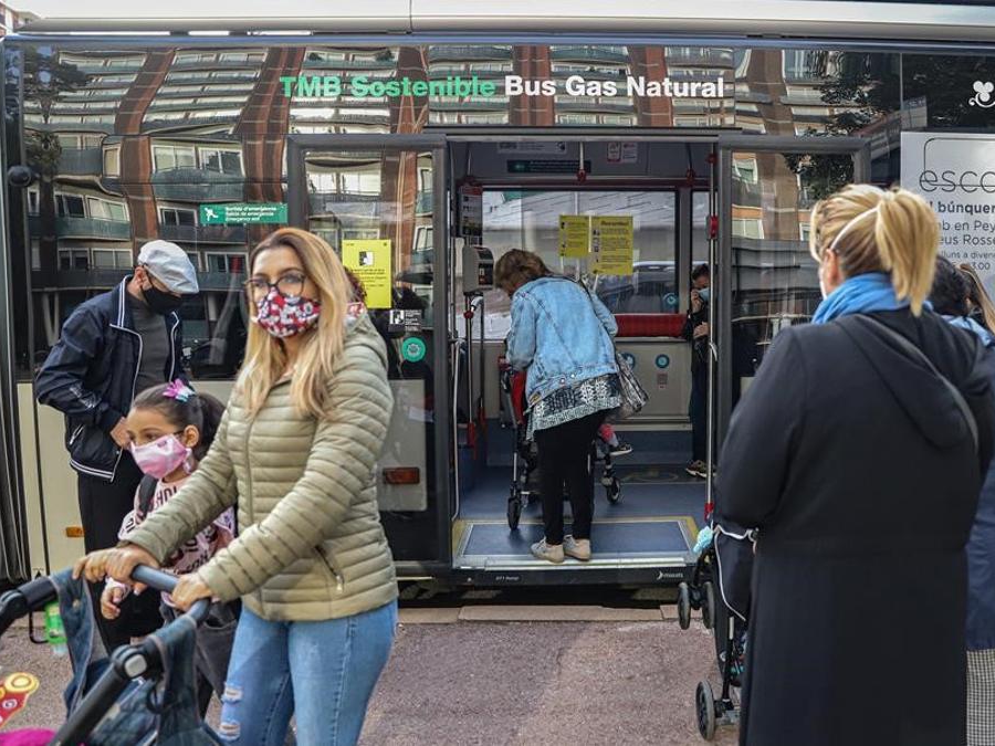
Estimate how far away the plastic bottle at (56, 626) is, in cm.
237.7
